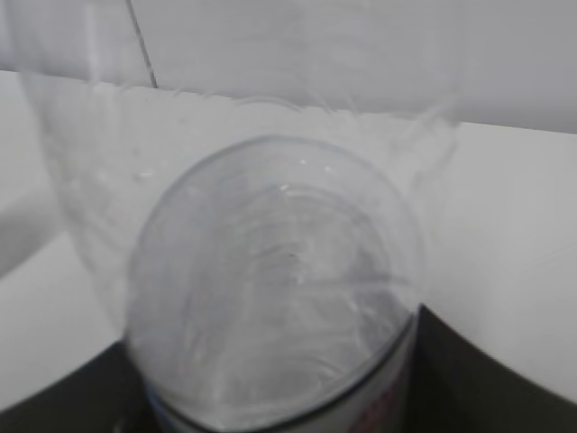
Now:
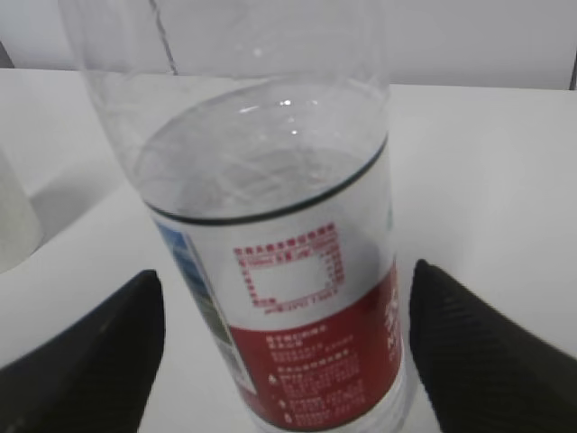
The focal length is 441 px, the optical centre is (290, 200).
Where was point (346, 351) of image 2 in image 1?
out of view
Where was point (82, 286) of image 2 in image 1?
[16, 351]
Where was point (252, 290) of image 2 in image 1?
out of view
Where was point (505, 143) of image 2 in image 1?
[506, 197]
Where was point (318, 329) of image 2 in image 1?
out of view
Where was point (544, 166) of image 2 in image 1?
[550, 229]
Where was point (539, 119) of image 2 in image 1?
[544, 169]
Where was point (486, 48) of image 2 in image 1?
[487, 82]
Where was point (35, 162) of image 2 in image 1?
out of view
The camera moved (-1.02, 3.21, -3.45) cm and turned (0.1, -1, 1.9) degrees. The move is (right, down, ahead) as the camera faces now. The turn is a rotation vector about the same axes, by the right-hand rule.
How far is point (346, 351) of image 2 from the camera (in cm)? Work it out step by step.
Same point in image 1: out of view, so can't triangulate
Depth by eye ≈ 11.9 cm
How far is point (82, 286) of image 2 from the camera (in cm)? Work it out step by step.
Same point in image 1: (16, 351)
Lens distortion: small
With the camera's turn undone = (16, 351) rotated by (-0.1, 1, -1.9) degrees = (31, 359)
Parallax in y = 359 - 286 = 73 px
Pixels from centre = 359 - 200 = 159 px
Depth = (focal length · move down - pixels from centre · move ahead) / parallax = (441 · 3.21 - 159 · (-3.45)) / 73 = (1415.61 - (-548.55)) / 73 = 1964.16 / 73 = 26.9 cm
